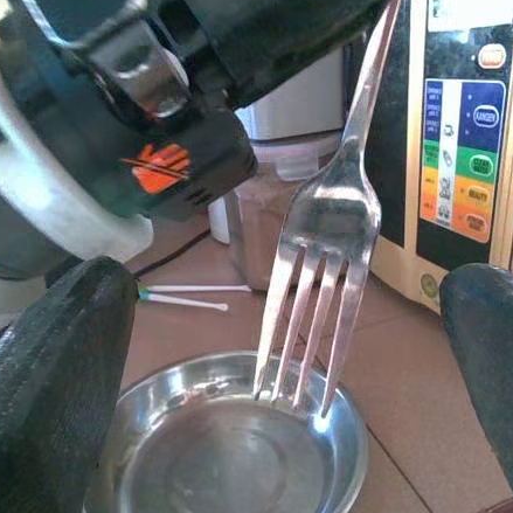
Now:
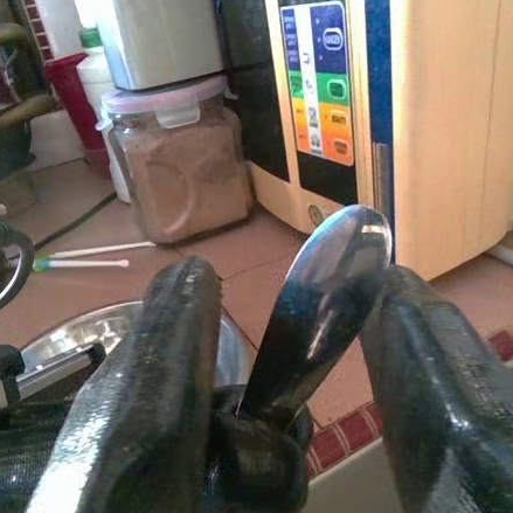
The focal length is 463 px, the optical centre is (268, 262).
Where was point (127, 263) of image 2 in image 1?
[226, 307]
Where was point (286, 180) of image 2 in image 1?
[400, 245]
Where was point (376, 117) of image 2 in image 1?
out of view
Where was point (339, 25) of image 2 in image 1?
[497, 103]
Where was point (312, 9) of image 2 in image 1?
[465, 85]
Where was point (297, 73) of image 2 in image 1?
[434, 143]
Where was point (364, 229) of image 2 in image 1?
moved
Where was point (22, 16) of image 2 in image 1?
hidden
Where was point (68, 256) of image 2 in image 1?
[165, 291]
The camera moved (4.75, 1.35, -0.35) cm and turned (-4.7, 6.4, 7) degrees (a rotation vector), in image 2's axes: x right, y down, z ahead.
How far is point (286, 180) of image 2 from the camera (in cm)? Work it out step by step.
Match in image 1: (400, 245)
Lens distortion: small
With the camera's turn undone = (400, 245) rotated by (4.7, -6.4, -7) degrees = (341, 195)
Disparity in x = 341 − 286 = 55 px
Pixels from centre = 341 − 268 = 73 px
Depth = (focal length × move right − pixels from centre × move ahead) / disparity = (463 × 4.75 − 73 × (-0.35)) / 55 = (2199.25 − (-25.55)) / 55 = 2224.8 / 55 = 40.5 cm
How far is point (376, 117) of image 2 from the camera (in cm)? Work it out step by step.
Match in image 1: out of view, so can't triangulate
Estimated depth ≈ 27.9 cm
